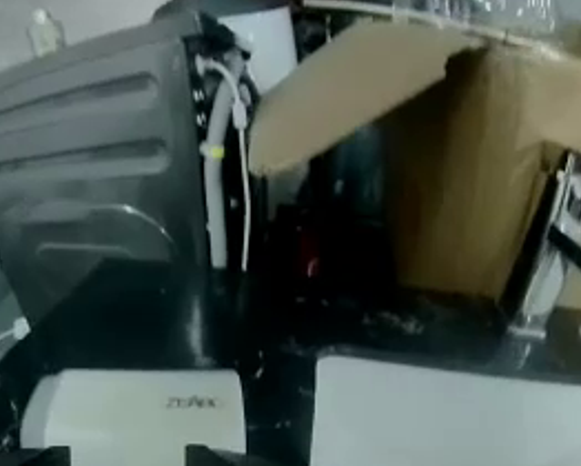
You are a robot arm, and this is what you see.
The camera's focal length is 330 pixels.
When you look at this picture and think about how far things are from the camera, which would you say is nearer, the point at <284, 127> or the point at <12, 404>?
the point at <12, 404>

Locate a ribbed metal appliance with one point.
<92, 152>

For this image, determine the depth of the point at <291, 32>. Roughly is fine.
118 cm

